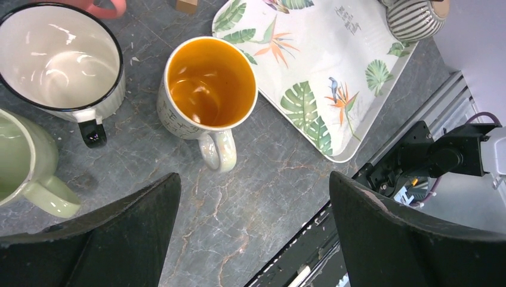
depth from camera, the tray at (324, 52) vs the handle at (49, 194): farther
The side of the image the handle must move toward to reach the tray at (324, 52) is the right.
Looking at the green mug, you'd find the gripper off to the right in this shot.
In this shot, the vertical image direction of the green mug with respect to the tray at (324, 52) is down.
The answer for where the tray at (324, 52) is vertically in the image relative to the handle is up.
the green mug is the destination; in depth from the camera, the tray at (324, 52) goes closer
